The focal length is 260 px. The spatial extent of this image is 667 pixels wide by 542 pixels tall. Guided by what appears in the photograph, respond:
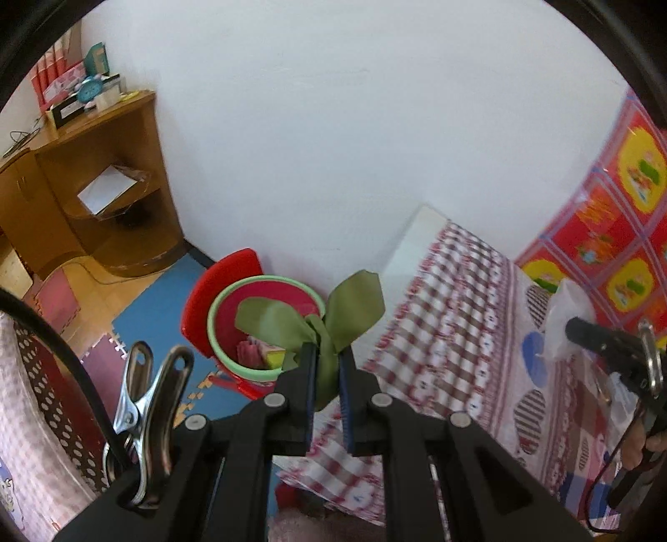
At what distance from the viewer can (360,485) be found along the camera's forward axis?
0.149 m

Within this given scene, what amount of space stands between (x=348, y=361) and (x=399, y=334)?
0.490 ft

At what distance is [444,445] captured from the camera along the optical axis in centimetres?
6.2

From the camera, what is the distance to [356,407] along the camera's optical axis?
8.0 centimetres

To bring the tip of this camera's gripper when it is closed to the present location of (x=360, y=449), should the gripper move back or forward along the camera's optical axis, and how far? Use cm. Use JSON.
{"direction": "back", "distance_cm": 6.4}

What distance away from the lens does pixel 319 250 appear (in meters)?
0.604

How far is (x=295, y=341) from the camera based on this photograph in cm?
11.9

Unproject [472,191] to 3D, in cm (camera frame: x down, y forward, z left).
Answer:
(-14.0, 31.8, -21.9)

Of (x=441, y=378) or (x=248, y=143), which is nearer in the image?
(x=441, y=378)

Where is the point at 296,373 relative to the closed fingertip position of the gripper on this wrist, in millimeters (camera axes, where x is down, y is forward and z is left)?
(0, -34, 11)

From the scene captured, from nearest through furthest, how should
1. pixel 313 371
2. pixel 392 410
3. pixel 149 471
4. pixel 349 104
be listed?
pixel 149 471 → pixel 392 410 → pixel 313 371 → pixel 349 104

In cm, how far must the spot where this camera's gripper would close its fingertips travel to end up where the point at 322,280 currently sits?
55.2

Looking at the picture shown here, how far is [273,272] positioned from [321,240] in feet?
0.892

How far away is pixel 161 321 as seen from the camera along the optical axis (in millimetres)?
936

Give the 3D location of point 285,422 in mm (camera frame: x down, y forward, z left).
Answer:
(44, 74, 13)

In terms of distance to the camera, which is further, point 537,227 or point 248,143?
point 248,143

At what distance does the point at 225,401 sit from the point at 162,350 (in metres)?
0.340

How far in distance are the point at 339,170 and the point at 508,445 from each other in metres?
0.480

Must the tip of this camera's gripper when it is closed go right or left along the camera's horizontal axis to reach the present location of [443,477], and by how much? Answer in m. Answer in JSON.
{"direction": "right", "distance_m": 0.036}

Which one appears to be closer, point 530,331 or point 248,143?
point 530,331

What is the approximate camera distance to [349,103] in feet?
1.052

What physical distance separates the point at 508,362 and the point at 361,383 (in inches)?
10.32

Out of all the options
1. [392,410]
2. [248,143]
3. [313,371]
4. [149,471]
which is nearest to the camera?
[149,471]

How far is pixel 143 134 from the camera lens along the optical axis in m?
0.582

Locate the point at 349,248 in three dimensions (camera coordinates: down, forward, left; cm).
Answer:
(-7.9, 54.8, -5.3)

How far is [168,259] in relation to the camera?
104.0 centimetres

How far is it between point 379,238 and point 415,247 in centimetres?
17.8
